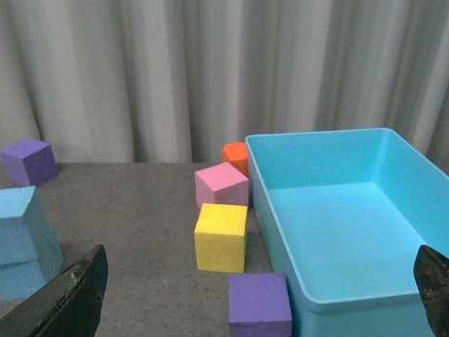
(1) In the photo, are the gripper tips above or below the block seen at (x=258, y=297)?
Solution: Above
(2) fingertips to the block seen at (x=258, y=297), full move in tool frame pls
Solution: 26 millimeters to the right / 217 millimeters down / 176 millimeters forward
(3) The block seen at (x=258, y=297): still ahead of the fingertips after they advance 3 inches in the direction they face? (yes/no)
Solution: Yes
